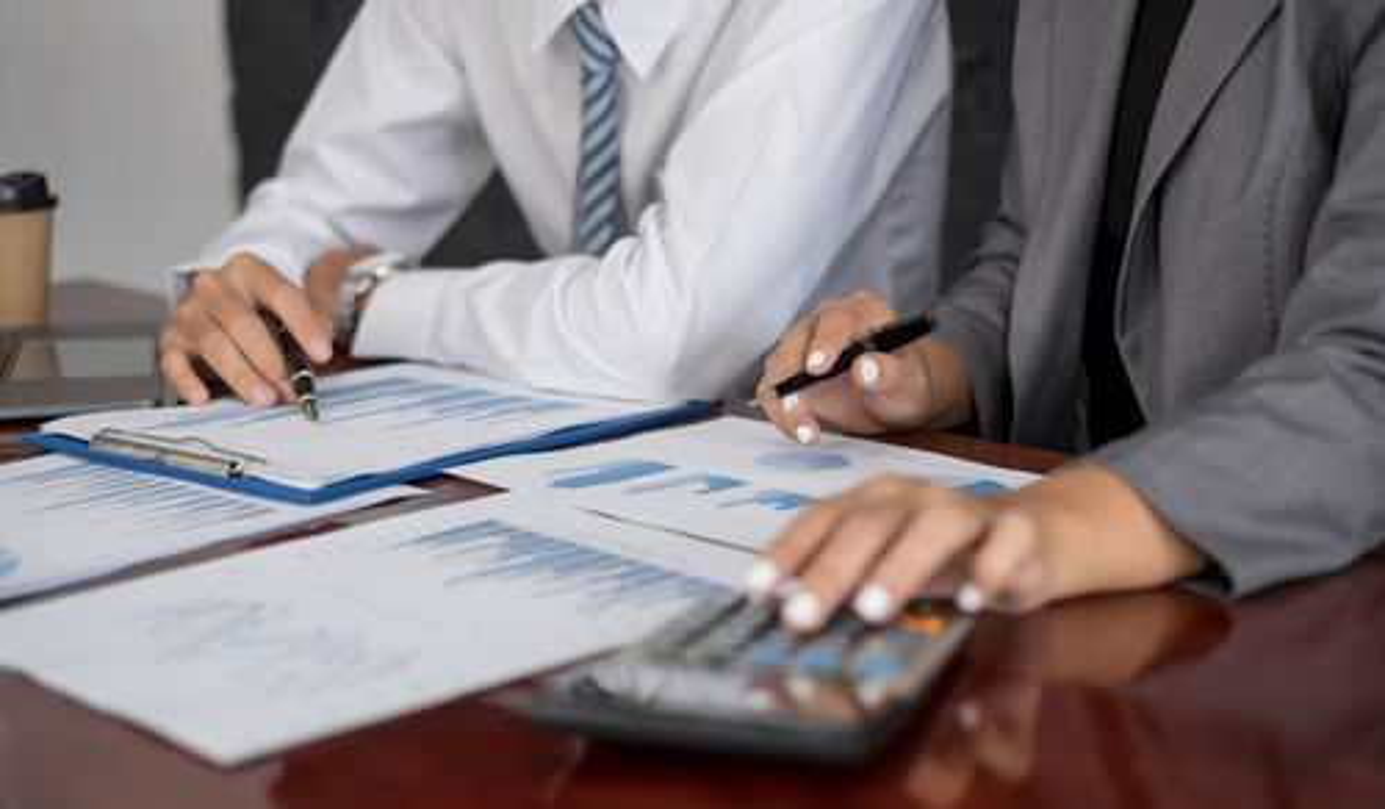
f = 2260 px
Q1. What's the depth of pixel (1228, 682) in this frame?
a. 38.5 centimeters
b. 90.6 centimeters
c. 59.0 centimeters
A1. b

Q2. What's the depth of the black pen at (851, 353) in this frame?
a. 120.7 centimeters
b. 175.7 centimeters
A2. a

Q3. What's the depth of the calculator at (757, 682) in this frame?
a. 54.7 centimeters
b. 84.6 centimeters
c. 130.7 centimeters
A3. b

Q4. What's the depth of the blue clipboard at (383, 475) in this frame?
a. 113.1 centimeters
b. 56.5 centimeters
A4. a

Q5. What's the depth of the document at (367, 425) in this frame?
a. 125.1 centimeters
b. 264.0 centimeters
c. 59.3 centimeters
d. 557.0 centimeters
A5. a

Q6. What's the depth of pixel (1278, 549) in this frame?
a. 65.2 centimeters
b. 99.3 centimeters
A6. b

